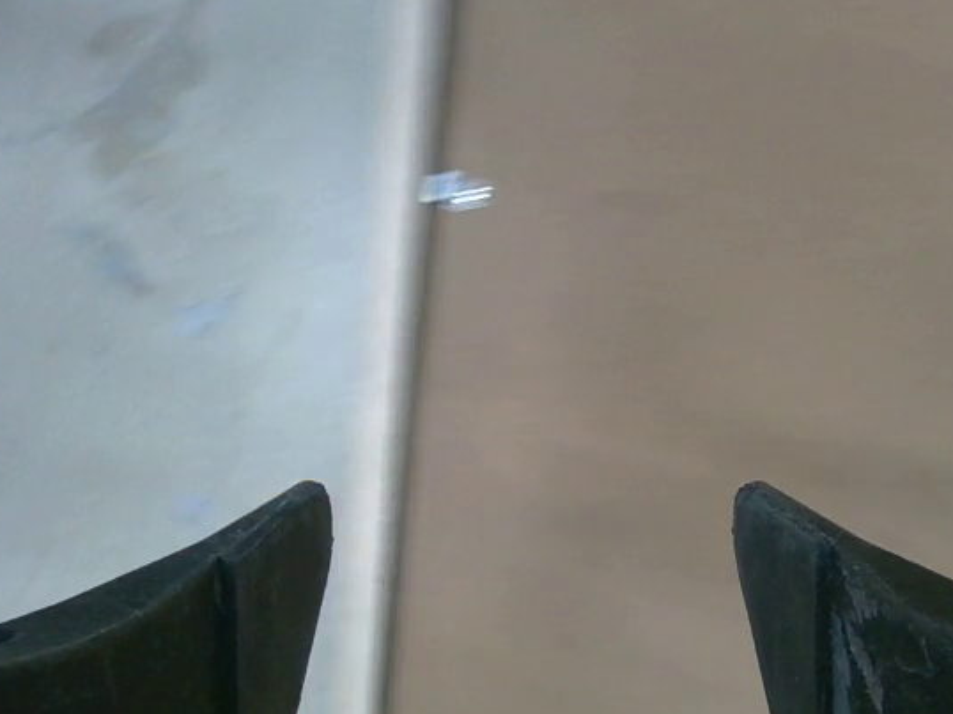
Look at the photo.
the small metal clip @ (461,194) ahead of fingertips along the gripper's axis:
12.2 cm
the small metal clip @ (461,194) left/right from fingers:
left: 2.3 cm
